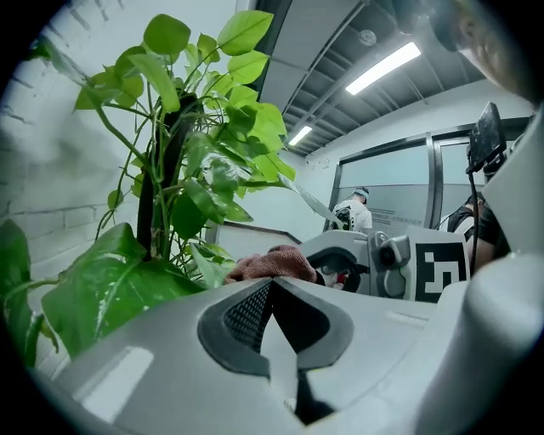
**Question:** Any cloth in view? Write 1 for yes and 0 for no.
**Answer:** 1

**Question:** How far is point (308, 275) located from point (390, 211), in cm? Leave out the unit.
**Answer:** 236

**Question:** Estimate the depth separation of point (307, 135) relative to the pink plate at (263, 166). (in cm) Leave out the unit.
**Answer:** not in view

